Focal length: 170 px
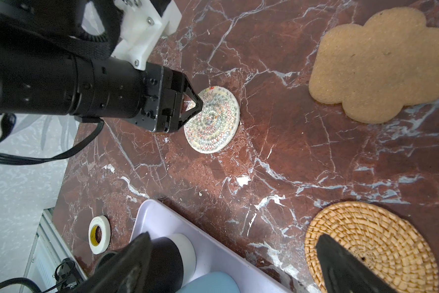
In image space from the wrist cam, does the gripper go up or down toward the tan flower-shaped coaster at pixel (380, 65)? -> up
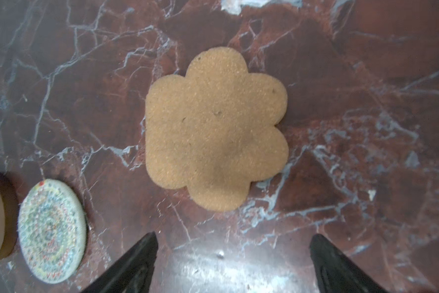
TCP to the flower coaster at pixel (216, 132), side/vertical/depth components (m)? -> 0.010 m to the left, then 0.037 m up, then 0.060 m forward
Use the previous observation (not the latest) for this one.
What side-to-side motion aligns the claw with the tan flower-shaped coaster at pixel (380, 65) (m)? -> 0.164 m to the right
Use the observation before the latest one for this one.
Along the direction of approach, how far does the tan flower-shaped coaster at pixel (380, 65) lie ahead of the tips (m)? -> about 0.134 m
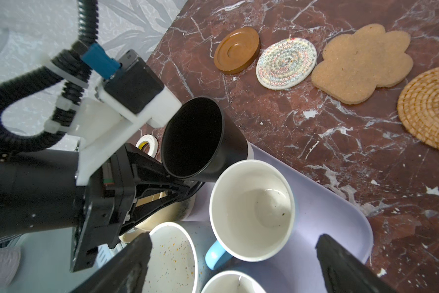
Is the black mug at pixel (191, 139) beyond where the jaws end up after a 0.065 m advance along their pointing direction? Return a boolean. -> true
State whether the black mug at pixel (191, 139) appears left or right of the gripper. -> left
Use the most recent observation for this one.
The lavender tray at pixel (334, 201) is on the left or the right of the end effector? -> right
